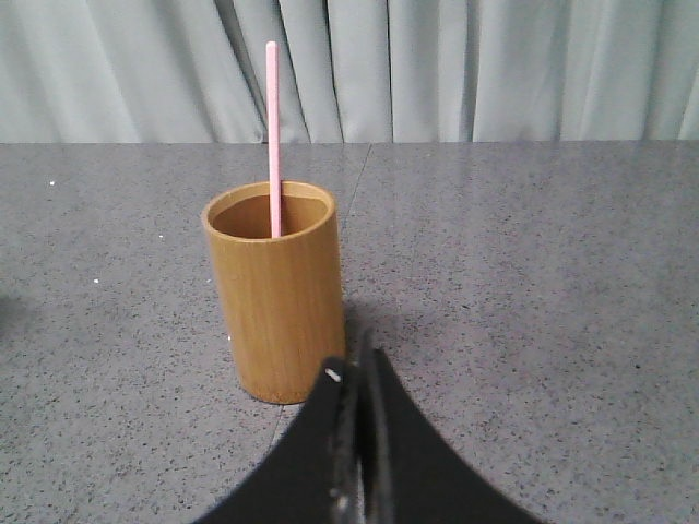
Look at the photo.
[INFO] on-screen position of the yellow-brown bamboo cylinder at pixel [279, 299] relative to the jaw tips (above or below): above
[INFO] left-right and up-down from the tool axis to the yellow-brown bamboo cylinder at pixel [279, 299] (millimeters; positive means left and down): +43, +67
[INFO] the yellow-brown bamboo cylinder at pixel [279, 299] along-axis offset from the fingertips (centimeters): 18.5
